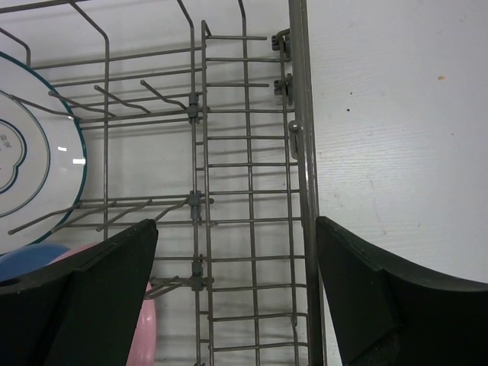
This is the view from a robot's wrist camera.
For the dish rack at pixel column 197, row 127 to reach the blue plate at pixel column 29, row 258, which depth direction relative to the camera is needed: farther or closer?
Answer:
closer
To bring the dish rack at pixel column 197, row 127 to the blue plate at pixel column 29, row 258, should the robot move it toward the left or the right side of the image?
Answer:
left
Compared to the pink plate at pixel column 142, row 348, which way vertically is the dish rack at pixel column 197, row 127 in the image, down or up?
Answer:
up
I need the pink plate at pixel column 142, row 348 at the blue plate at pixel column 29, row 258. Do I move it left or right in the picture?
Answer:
left
